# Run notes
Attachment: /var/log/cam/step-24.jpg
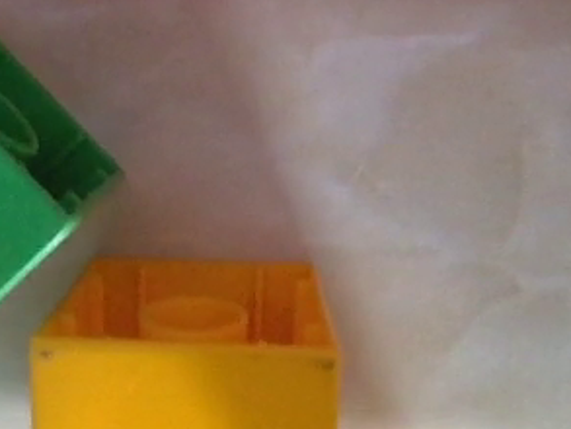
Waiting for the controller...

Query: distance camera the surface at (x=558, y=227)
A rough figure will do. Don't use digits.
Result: eleven centimetres
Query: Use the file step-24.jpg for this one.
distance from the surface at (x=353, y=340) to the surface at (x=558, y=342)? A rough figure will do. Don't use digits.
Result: three centimetres
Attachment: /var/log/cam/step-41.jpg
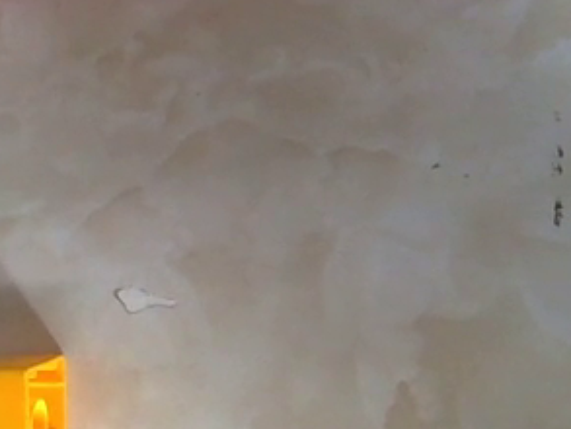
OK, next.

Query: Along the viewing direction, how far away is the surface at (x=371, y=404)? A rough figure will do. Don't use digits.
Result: twenty-one centimetres
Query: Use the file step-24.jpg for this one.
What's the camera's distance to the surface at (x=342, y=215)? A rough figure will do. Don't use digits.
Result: eleven centimetres
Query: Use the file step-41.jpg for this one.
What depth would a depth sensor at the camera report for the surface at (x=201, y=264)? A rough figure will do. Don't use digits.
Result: twenty-one centimetres
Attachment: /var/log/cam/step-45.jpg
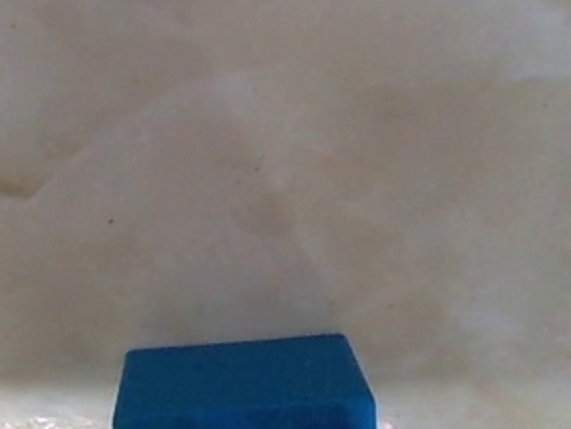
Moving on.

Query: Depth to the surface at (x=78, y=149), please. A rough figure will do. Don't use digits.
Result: ten centimetres
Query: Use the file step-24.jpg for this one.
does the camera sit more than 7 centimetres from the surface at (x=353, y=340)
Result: yes
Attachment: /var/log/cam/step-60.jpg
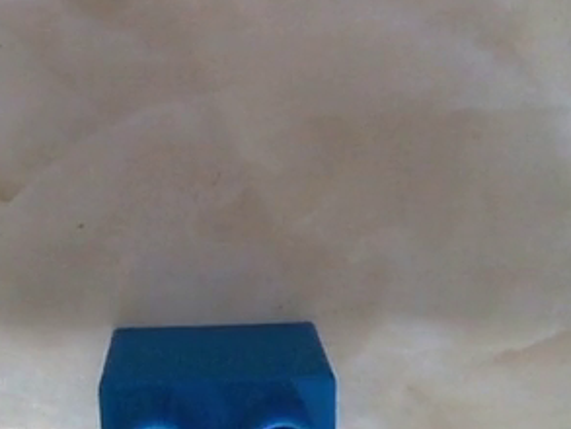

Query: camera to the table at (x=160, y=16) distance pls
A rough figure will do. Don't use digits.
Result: eleven centimetres
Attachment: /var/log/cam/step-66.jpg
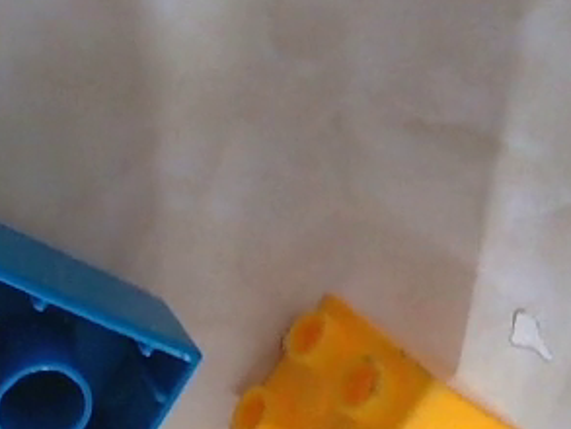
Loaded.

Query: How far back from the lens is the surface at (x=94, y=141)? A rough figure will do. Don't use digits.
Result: eleven centimetres
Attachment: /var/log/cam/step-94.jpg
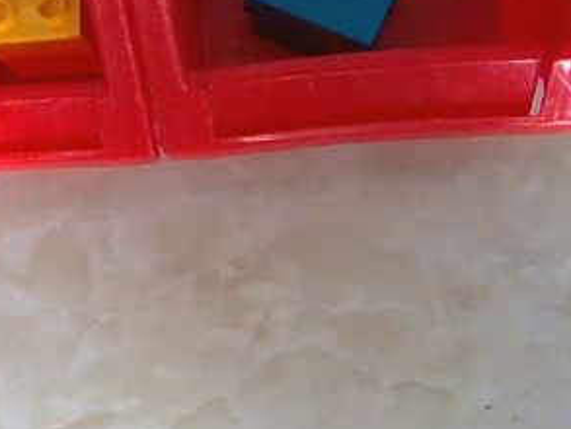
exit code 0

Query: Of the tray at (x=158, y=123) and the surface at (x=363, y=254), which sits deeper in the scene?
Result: the surface at (x=363, y=254)
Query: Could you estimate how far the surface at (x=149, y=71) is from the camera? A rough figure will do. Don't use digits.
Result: twenty centimetres
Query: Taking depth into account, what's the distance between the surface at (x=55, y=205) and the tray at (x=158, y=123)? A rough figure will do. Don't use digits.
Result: six centimetres
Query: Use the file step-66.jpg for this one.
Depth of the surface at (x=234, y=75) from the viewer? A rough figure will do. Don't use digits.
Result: twelve centimetres
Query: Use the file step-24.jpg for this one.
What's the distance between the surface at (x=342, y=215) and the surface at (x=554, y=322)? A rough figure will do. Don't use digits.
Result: three centimetres
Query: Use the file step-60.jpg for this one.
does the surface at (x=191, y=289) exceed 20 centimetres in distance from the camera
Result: no
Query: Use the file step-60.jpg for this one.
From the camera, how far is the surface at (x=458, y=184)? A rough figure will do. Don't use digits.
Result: twelve centimetres
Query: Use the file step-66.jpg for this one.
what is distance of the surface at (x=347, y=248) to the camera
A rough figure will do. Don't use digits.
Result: fourteen centimetres
